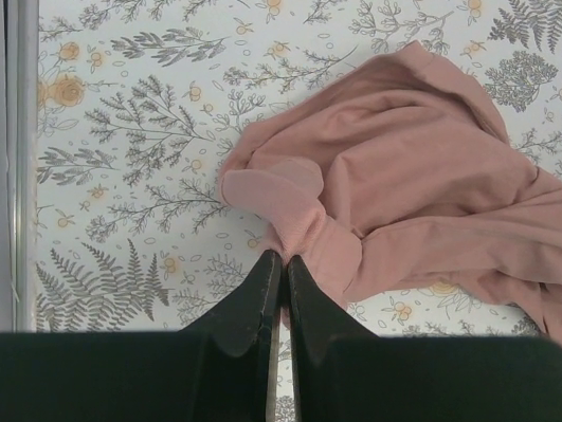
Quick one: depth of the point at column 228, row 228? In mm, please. 385 millimetres
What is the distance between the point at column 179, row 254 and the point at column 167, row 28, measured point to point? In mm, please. 215 millimetres
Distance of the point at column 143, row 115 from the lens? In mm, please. 390 millimetres
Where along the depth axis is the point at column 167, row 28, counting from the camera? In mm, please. 394 millimetres
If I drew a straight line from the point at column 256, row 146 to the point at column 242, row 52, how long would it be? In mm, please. 98 millimetres
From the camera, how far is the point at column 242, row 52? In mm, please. 393 millimetres
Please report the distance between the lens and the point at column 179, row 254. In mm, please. 383 millimetres
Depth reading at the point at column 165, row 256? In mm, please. 383 millimetres
